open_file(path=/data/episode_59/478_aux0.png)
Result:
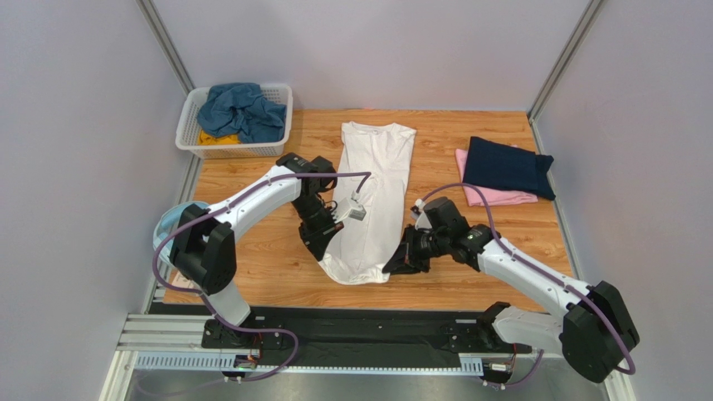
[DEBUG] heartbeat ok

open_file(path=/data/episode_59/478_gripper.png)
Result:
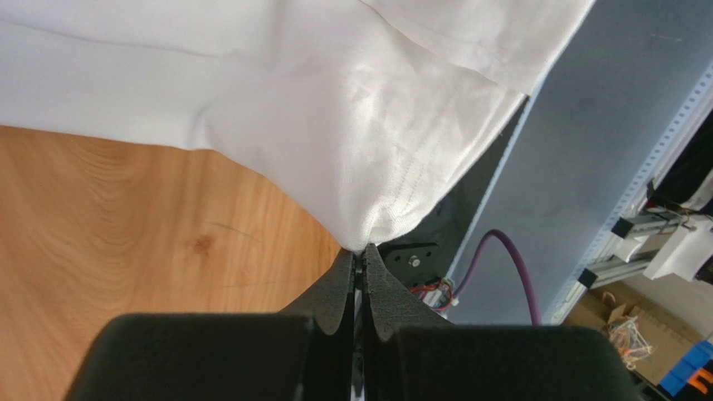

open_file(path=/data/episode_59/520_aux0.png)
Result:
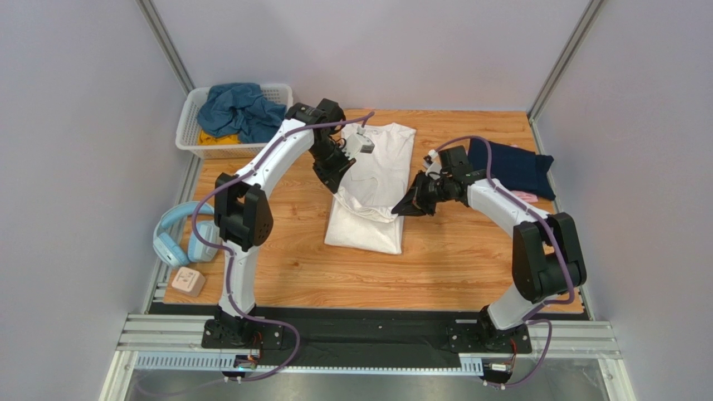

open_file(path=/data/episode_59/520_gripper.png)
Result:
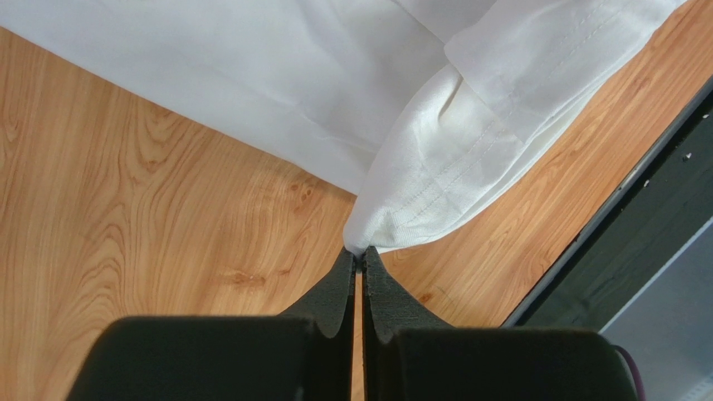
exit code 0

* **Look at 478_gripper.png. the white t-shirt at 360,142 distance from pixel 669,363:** 4.055 meters
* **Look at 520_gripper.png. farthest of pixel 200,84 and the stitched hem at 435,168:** pixel 200,84
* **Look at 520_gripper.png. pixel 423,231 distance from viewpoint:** 0.144 meters
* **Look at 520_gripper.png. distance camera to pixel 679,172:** 0.344 meters
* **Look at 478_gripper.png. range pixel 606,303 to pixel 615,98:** 3.602 meters
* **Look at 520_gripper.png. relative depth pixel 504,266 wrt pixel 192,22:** 0.160 meters
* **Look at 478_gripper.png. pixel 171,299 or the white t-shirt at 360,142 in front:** the white t-shirt at 360,142
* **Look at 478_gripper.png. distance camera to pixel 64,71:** 0.157 meters
